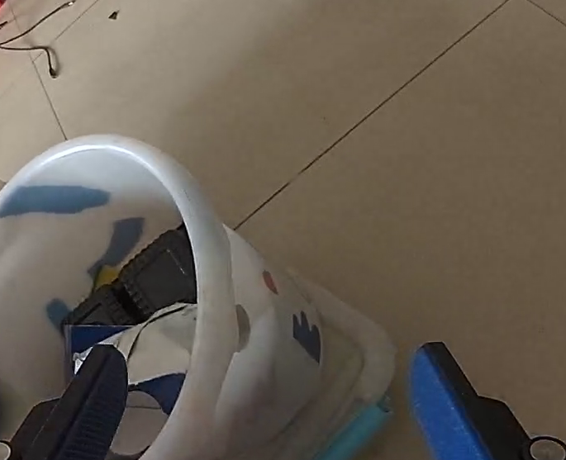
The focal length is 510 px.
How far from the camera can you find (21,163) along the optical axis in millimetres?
752

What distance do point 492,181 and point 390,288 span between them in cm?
15.0

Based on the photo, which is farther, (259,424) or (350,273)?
(350,273)

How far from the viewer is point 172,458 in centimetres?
18.0

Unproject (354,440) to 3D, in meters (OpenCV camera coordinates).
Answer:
(0.050, 0.146, 0.331)

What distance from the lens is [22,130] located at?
781mm

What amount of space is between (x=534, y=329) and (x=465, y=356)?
6.9cm

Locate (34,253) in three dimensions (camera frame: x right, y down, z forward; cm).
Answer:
(-15.6, 1.6, 29.4)

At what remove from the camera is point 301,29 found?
632 mm

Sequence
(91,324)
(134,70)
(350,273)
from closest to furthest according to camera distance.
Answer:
(91,324)
(350,273)
(134,70)

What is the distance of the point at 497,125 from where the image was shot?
495 mm

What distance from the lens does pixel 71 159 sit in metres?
0.26

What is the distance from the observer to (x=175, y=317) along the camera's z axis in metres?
0.24

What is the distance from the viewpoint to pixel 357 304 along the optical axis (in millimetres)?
487

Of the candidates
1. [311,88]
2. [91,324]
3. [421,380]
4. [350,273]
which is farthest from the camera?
[311,88]

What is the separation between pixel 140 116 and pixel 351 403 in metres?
0.51

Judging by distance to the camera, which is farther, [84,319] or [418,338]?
[418,338]

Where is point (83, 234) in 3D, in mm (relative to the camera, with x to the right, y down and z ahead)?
(-131, 4, 316)

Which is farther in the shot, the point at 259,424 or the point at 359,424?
the point at 359,424

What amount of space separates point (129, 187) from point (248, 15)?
485mm

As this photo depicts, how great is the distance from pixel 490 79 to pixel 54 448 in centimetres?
55.4

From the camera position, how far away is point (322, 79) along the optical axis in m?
0.59

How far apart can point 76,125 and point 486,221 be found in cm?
59.6
